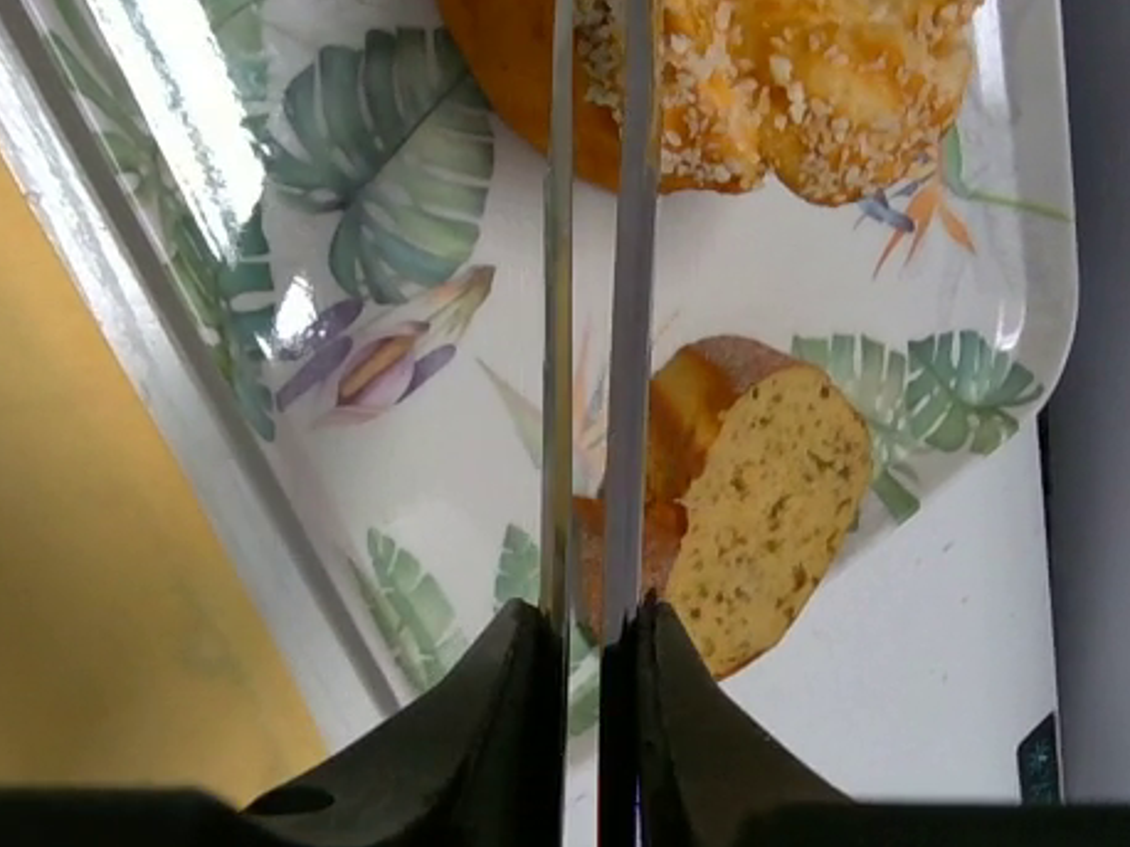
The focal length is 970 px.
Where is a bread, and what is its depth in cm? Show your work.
Position in the image: (761, 450)
Edge pixels: (749, 659), (764, 346)
Size in pixels = sqrt((764 - 749)**2 + (659 - 346)**2) = 313 px
Actual size ~ 9.3 cm
Distance = focal length * actual size / size in pixels = 970 * 9.3 / 313 = 28.8 cm
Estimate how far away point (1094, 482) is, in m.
0.441
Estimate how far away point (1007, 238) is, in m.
0.371
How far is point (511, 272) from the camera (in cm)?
24.9
